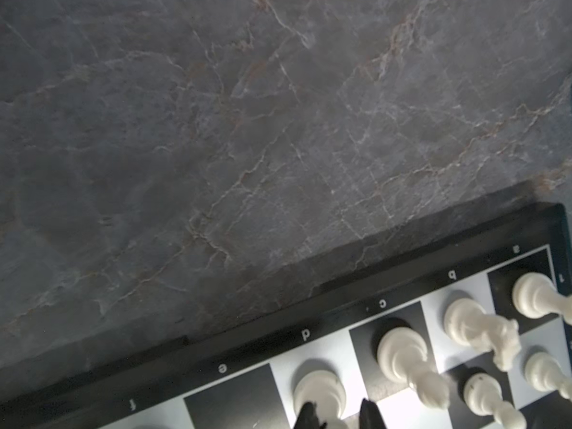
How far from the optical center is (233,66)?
0.132 meters

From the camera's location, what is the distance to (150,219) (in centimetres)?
13.2

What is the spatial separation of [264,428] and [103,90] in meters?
0.129

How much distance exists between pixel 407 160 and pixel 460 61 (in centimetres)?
4.8

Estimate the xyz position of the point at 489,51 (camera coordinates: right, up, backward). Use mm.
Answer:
(92, 69, -135)

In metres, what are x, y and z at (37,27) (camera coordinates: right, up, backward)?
(-0.082, 0.059, -0.129)

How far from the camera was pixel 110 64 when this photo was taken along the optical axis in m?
0.130

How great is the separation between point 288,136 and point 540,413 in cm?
16.2

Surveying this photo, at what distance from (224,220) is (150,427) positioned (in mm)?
72

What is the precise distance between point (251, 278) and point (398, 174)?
0.244 feet

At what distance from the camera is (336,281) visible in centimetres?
13.5

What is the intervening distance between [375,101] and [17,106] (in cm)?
12.8

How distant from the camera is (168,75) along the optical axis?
0.429 feet

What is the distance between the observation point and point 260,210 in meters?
0.134

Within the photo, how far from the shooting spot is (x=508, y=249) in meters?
0.122

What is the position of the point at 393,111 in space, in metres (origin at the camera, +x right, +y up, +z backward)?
(0.047, 0.041, -0.135)

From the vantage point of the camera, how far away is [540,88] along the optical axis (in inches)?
5.39

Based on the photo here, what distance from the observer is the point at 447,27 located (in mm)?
134
